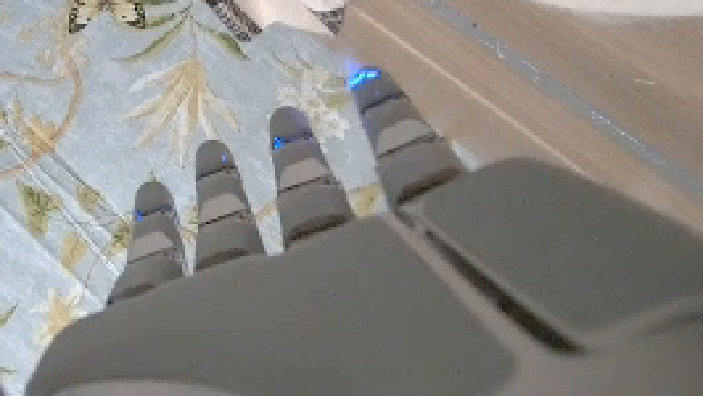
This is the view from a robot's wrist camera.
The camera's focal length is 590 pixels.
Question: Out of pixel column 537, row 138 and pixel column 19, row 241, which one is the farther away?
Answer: pixel column 19, row 241

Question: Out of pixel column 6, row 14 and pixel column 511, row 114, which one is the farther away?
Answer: pixel column 6, row 14

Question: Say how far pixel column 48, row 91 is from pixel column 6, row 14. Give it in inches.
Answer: 3.5 inches

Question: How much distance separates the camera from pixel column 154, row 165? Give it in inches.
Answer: 22.3 inches

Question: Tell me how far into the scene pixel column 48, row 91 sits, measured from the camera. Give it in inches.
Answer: 21.3 inches

